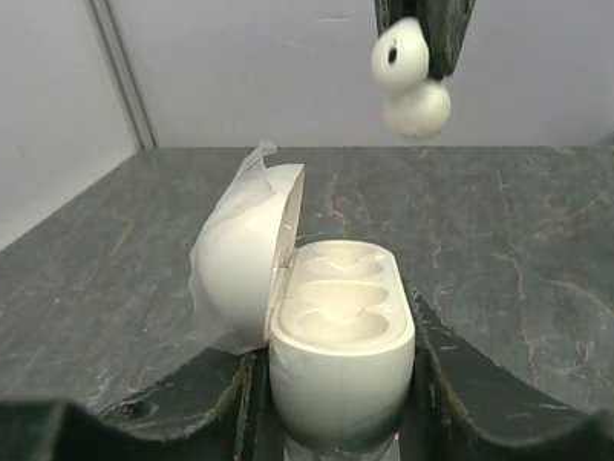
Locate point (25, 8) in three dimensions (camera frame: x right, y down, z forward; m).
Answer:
(-0.372, -0.294, 0.814)

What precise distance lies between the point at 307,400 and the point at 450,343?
1.15 inches

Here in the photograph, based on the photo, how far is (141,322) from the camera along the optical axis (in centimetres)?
57.5

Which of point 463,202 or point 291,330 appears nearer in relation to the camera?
point 291,330

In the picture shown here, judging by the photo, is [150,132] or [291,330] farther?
[150,132]

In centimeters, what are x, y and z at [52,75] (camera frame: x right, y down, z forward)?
(-35.5, -21.7, 86.2)

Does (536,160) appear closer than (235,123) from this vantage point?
Yes

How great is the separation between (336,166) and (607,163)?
33.0 cm

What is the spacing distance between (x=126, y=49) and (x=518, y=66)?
590 mm

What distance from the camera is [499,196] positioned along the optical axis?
64.3cm

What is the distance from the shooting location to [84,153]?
3.028 feet

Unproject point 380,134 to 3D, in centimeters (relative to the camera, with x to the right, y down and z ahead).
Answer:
(10.6, -13.8, 85.2)

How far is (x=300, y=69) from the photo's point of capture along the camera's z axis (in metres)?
0.848

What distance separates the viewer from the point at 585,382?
0.409m

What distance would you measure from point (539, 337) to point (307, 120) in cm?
52.8

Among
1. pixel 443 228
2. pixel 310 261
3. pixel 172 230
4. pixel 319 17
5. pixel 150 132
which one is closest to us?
pixel 310 261

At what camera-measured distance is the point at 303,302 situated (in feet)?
0.349

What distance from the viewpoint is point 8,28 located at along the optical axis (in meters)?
0.795

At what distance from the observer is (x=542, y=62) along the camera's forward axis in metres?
0.715

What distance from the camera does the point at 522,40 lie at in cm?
71.1

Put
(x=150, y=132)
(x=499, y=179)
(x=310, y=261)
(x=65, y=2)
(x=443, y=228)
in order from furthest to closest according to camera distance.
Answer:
(x=150, y=132) → (x=65, y=2) → (x=499, y=179) → (x=443, y=228) → (x=310, y=261)

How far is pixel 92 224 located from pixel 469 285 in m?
0.487

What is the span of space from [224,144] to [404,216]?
1.378 ft
